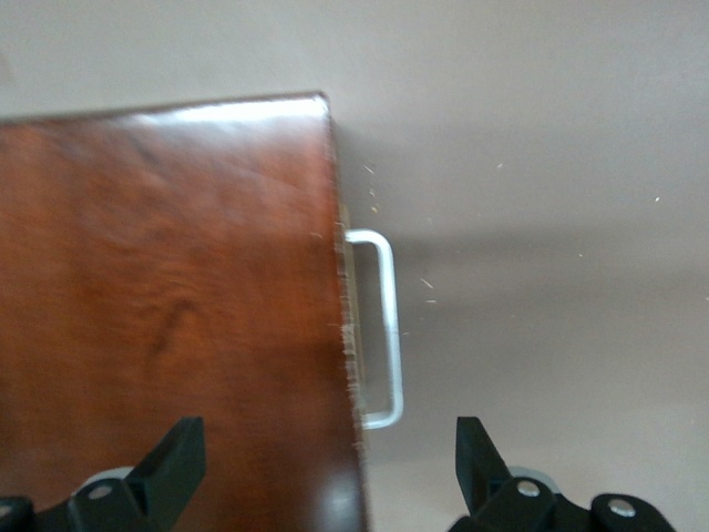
Check the distance from my fingertips to the handle. 15.4 inches
